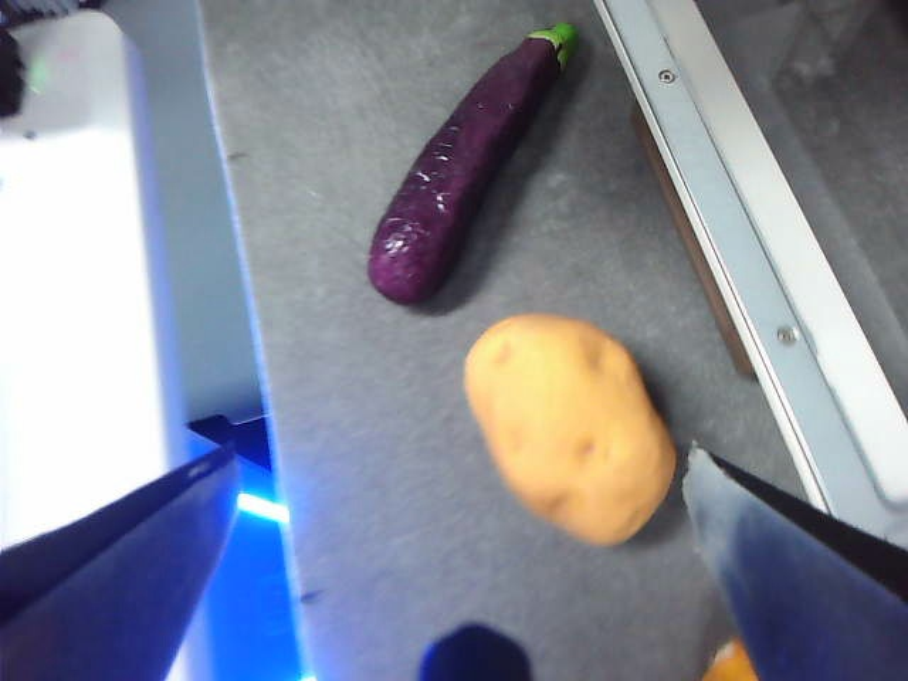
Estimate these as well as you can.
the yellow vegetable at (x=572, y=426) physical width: 0.06 meters
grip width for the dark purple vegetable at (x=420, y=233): 0.03 meters
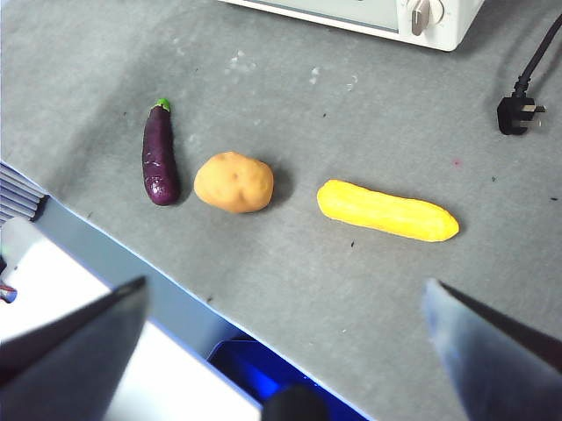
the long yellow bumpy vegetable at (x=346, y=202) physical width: 0.03 meters
